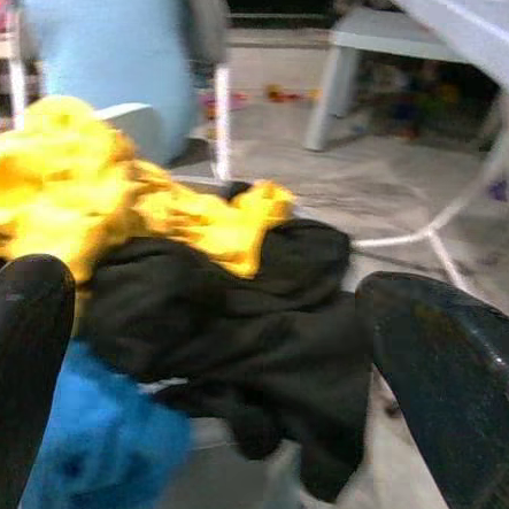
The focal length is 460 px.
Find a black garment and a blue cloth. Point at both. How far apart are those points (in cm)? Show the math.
Black garment: at (270, 348), depth ≈ 32.0 cm
Blue cloth: at (112, 40), depth ≈ 87.6 cm
Difference in the image plane ≈ 53.6 cm
Depth difference = 87.6 − 32.0 = 55.6 cm
Total distance = √(difference in the image plane² + depth difference²) = √(53.6² + 55.6²) = 77.2 cm
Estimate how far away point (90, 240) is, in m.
0.311
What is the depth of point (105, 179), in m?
0.331
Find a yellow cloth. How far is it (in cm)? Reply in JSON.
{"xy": [60, 187], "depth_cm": 33.0}
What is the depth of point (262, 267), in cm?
45.5
